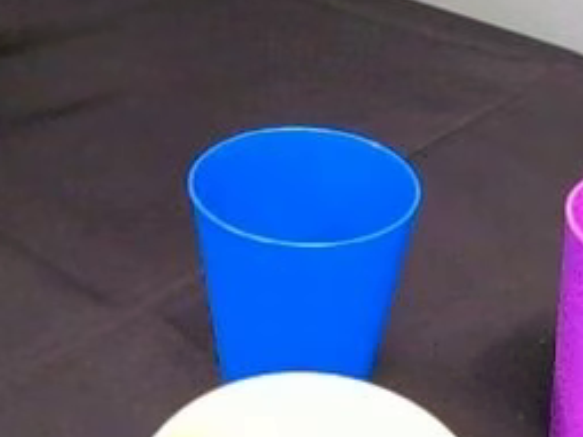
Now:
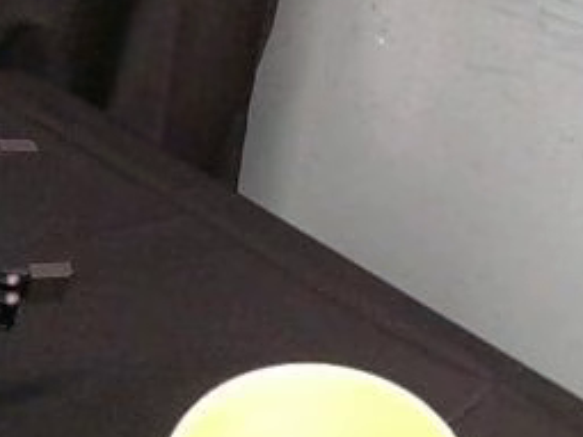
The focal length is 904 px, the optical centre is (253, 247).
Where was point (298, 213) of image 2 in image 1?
hidden
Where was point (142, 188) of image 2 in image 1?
out of view
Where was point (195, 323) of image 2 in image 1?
[232, 48]
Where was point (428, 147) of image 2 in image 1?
out of view
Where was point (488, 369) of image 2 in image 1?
[541, 58]
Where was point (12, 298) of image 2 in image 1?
out of view
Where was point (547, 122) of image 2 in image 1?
out of view
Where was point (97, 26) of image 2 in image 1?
out of view
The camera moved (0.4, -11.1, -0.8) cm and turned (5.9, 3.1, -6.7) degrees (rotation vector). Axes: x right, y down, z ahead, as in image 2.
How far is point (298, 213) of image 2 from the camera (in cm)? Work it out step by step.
In image 1: hidden, so can't triangulate
Depth ~ 106.5 cm
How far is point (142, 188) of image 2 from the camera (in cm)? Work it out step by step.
In image 1: out of view, so can't triangulate
Depth ~ 70.0 cm
